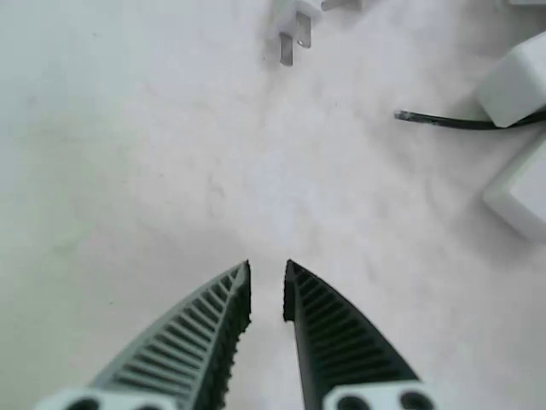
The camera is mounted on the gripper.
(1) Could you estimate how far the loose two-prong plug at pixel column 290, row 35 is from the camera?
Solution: Around 16 cm
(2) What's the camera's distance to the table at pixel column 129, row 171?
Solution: Around 17 cm
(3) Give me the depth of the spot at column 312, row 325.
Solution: Around 10 cm
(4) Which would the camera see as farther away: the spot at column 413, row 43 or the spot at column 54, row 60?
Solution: The spot at column 54, row 60
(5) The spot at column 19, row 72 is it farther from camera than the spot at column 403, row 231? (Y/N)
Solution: Y
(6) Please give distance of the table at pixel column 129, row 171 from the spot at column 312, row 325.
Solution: Around 11 cm
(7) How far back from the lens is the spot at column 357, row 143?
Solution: Around 16 cm
